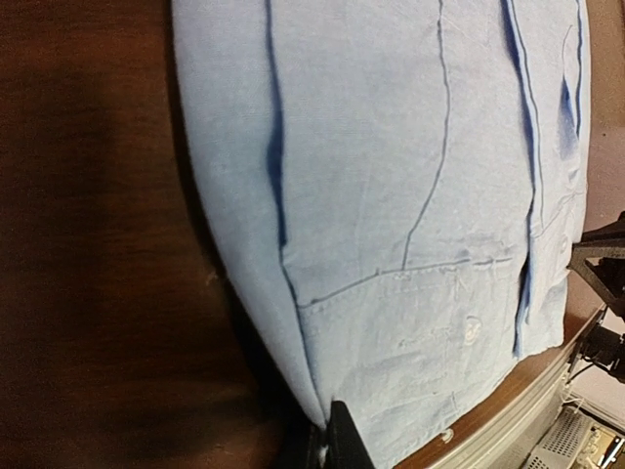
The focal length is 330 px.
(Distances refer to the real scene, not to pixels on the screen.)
Input: Can you measure the spot at (365, 323) to the spot at (494, 314)? Reply in plain English.
Output: Straight line: 8.5 cm.
Input: Can you measure the spot at (576, 405) to the spot at (71, 433)? Reply in plain English.
Output: Straight line: 94.3 cm.
Input: Can you measure the spot at (237, 115) to the spot at (467, 170)? Reply in plain English.
Output: Straight line: 7.9 cm.
Input: Where along the depth axis is the spot at (494, 314), counting from the camera? Reply in plain English.
Output: I'd estimate 14.2 cm.
Input: Is it the spot at (576, 405) or the spot at (237, 115) that's farther from the camera? Reply in plain English.
Output: It's the spot at (576, 405).
